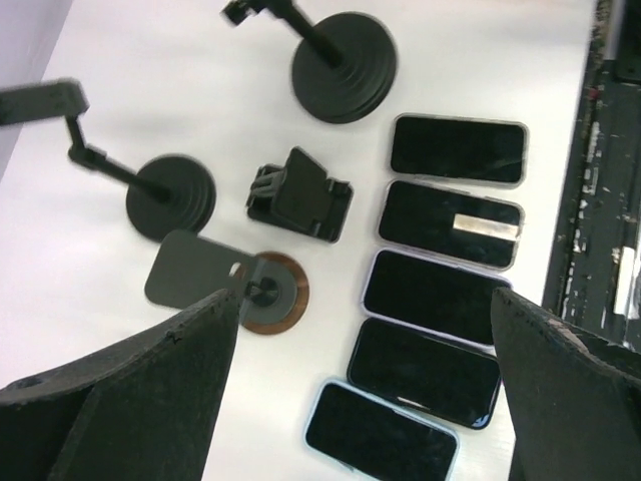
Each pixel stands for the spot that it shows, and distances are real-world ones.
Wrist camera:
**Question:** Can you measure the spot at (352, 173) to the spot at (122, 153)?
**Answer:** It's about 30.4 centimeters.

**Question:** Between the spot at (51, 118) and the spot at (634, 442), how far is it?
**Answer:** Somewhere around 41.7 centimeters.

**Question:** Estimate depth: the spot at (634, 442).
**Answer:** Somewhere near 6.3 centimeters.

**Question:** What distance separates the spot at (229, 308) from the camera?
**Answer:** 14.1 centimeters.

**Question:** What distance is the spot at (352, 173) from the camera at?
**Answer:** Approximately 50.2 centimeters.

